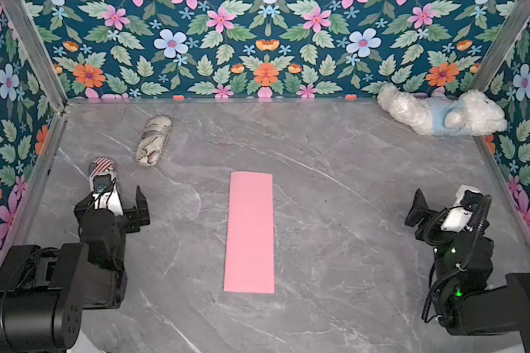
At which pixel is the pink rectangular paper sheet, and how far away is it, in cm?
(249, 263), 92.1 cm
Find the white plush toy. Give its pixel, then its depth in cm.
(469, 112), 107.3 cm
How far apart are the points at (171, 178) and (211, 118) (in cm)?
22.1
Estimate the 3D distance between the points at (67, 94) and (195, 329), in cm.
76.9
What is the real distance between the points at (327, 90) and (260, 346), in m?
0.716
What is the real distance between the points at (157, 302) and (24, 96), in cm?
62.8
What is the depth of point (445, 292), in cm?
71.5
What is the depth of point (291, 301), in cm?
87.6
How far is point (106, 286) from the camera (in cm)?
67.8
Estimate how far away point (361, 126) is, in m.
1.168
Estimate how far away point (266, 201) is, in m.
1.022
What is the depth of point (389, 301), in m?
0.876
